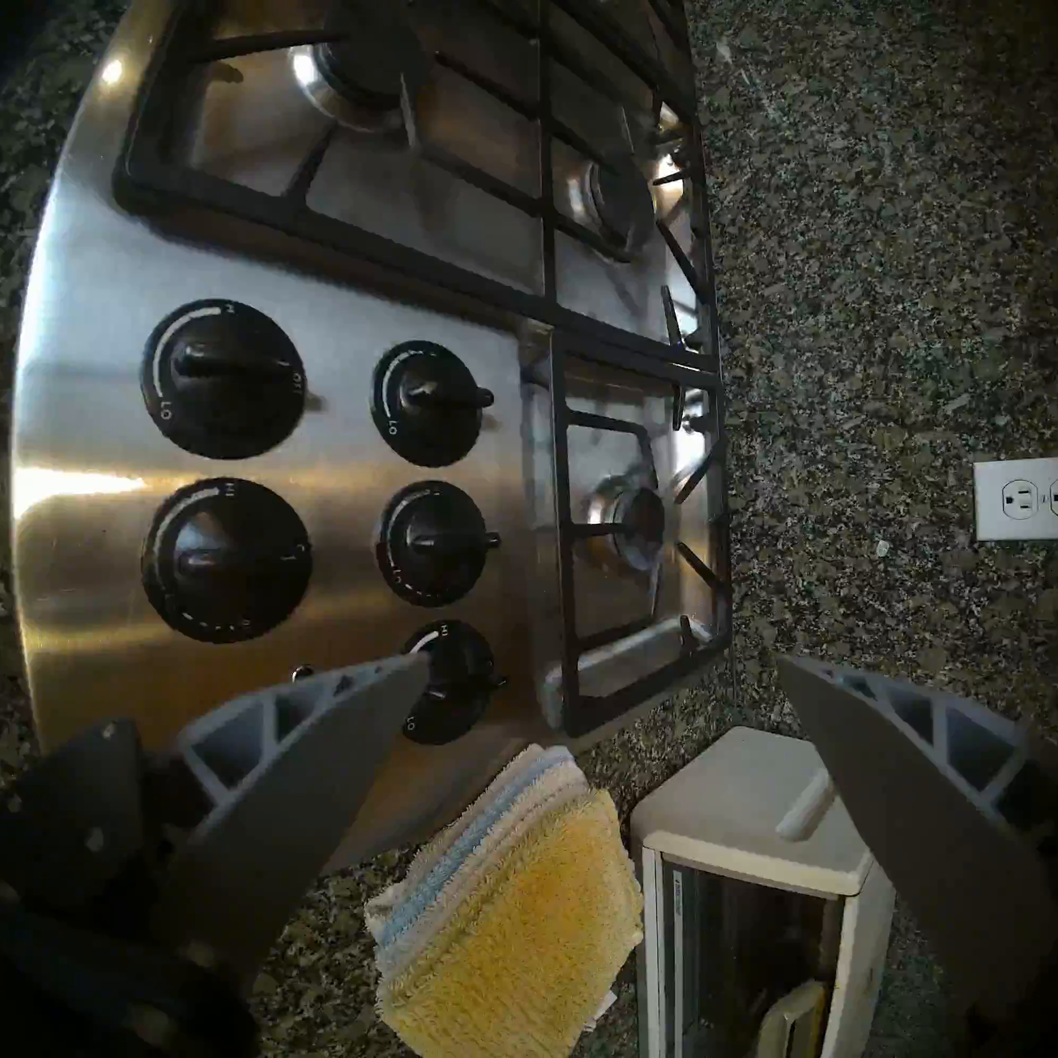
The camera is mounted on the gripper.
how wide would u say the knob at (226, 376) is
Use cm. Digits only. 6.8
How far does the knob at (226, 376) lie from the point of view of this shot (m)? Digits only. 0.195
